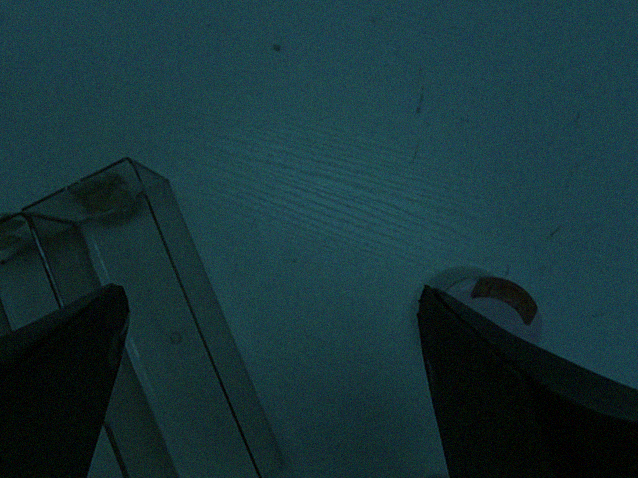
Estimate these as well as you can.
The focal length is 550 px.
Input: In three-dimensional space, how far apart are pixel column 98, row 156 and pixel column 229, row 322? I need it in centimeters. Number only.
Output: 16.2
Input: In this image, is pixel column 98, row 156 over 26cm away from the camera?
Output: yes
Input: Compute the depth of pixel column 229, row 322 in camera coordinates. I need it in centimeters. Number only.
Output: 38.7
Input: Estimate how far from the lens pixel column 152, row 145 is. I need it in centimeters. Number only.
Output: 40.4
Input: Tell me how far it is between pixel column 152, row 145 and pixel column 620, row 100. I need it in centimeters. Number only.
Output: 33.0
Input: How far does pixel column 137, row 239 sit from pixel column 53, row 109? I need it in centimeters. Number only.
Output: 12.5
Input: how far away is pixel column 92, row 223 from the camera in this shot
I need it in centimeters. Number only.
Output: 40.4
